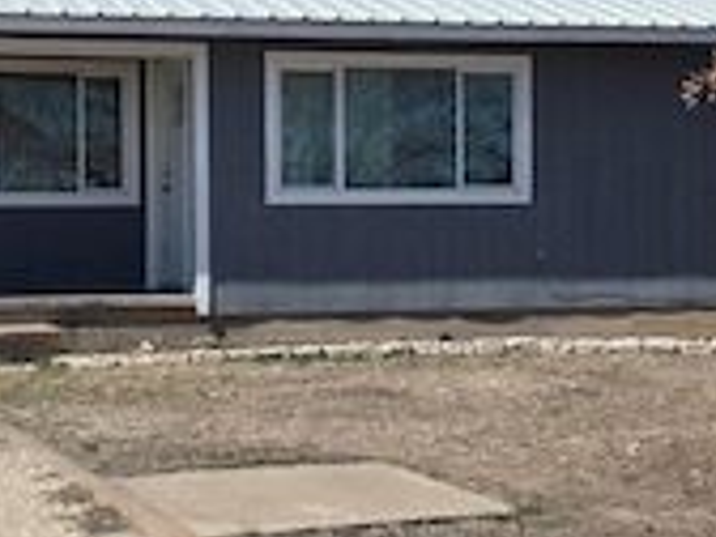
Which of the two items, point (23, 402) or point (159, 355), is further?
point (159, 355)

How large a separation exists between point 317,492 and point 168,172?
812cm

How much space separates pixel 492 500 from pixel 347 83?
773 centimetres

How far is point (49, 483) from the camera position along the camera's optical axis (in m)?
8.31

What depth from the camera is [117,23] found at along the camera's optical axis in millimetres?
14015

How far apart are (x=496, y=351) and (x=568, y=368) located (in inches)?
44.5

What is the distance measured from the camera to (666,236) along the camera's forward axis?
1612 centimetres

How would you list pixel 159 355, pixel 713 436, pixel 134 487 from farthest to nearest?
1. pixel 159 355
2. pixel 713 436
3. pixel 134 487

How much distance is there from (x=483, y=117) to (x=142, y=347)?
11.8ft

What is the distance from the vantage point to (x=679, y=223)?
53.0 ft

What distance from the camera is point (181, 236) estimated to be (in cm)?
1567

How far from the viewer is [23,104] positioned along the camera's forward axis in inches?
610

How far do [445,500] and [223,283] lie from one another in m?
7.06

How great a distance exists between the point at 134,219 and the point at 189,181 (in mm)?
997

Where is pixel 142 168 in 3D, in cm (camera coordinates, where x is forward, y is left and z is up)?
(1592, 191, 89)

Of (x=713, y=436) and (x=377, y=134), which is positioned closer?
(x=713, y=436)

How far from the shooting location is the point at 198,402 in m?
11.4

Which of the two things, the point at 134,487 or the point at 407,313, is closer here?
the point at 134,487

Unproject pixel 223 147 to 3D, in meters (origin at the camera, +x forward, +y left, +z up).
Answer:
(14.77, 1.10, 0.99)

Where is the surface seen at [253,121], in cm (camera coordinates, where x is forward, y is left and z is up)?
(1488, 87, 121)

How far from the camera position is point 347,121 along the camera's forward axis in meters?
15.3

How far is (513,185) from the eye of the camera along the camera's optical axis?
15.7m

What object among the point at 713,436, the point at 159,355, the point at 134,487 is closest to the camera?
the point at 134,487
